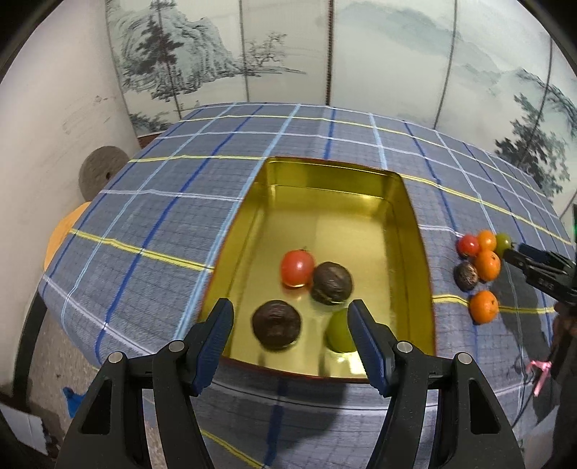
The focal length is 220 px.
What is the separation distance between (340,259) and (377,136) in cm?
34.5

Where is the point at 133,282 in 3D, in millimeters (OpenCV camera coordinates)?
(-181, 45, 210)

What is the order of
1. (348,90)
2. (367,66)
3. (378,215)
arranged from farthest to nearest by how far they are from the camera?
(348,90), (367,66), (378,215)

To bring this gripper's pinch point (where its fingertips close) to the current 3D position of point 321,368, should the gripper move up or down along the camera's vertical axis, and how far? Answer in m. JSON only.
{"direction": "down", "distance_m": 0.068}

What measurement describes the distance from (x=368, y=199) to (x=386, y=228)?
5.2 centimetres

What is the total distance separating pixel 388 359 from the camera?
0.067m

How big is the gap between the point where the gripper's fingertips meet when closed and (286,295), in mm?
74

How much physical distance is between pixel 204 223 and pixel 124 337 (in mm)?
169

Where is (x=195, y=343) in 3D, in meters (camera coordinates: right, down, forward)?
(-0.036, 0.038, 0.074)

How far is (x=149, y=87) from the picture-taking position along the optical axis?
0.950 m

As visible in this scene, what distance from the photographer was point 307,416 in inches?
5.27

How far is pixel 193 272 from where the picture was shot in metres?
0.220

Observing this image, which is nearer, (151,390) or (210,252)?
(151,390)

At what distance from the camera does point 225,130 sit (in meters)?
0.444

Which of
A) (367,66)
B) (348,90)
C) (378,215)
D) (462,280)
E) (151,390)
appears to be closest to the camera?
(151,390)

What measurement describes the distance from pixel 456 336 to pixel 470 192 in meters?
0.304

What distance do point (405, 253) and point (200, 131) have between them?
499 millimetres

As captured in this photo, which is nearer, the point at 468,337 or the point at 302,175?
the point at 468,337

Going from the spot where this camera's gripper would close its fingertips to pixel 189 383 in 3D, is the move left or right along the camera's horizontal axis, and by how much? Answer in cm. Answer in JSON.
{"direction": "left", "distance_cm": 3.3}

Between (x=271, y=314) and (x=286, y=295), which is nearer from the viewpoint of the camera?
(x=271, y=314)

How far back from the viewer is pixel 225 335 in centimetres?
9.4

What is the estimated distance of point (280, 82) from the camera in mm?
836

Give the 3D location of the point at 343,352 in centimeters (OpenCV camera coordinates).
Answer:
(4.2, 8.3, 15.3)

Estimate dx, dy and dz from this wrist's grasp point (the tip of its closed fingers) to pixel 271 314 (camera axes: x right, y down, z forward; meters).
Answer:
(-0.013, 0.018, 0.031)

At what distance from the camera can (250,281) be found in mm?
212

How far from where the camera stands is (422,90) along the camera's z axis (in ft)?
2.030

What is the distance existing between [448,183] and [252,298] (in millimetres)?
382
